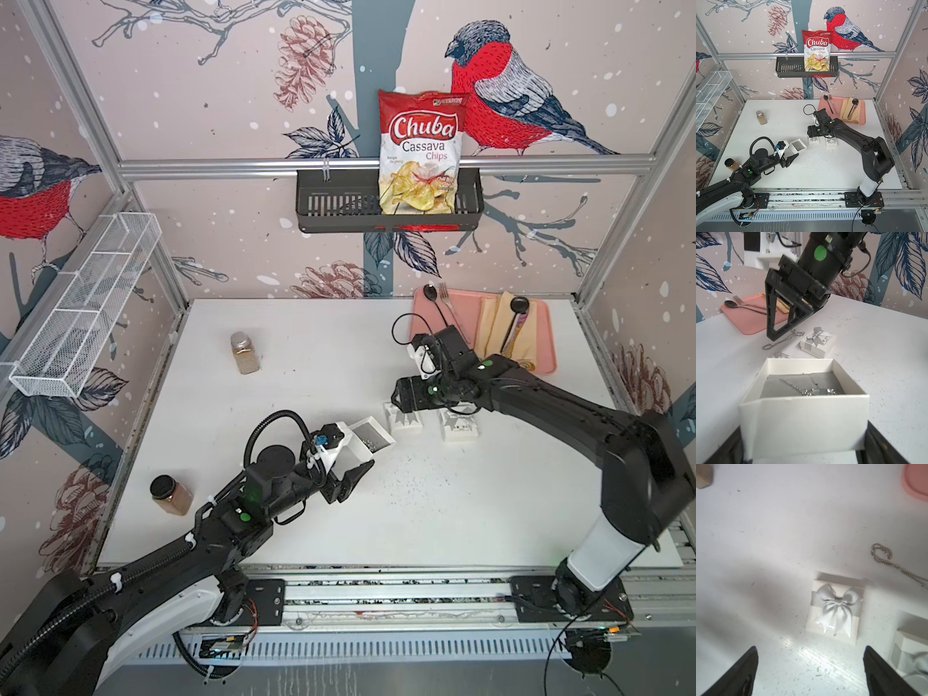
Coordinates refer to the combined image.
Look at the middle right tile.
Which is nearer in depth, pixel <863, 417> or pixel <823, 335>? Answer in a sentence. Of the two, pixel <863, 417> and pixel <823, 335>, the one nearest the camera is pixel <863, 417>.
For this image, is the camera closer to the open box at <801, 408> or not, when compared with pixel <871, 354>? Yes.
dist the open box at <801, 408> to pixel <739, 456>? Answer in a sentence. Measured in 3D, the distance from the open box at <801, 408> to pixel <739, 456> is 4.2 cm.
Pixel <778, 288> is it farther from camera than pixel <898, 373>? No.
